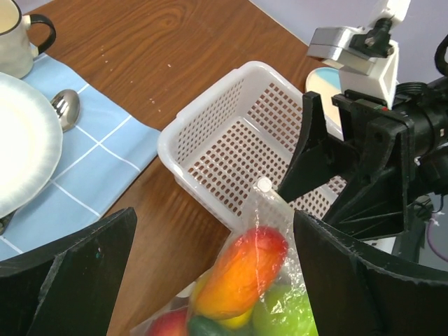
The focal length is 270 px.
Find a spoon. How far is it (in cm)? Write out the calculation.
Position in the image: (66, 104)
Endpoints: (60, 91), (75, 123)
Apparent span = sqrt((75 - 60)**2 + (123 - 91)**2) = 35 px
True span ~ 4.9 cm
Distance = focal length * true span / apparent span = 270 * 4.9 / 35 = 37.8 cm
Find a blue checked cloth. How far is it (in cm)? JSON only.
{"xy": [109, 147], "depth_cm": 40.5}
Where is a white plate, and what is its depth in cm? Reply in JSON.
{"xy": [30, 126], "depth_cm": 34.7}
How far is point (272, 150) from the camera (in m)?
0.519
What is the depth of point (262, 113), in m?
0.508
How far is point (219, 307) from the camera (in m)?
0.264
